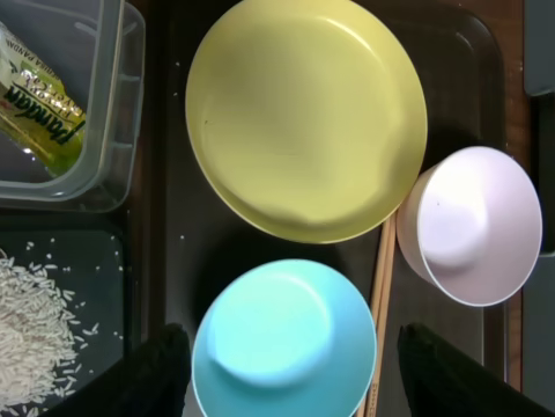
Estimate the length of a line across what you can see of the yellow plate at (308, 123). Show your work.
Real span ≈ 18.2 cm
Edge pixels: (187, 121), (426, 121)
Span in the image = 426 - 187 = 239 px
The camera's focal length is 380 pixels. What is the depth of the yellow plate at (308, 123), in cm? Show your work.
Depth = focal length * real span / span in the image = 380 * 18.2 / 239 = 28.9 cm
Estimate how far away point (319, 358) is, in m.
0.28
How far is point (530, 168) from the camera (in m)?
0.36
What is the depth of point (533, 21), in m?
0.35
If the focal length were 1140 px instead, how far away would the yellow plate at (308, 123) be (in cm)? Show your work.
Depth = focal length * real span / span in the image = 1140 * 18.2 / 239 = 86.8 cm
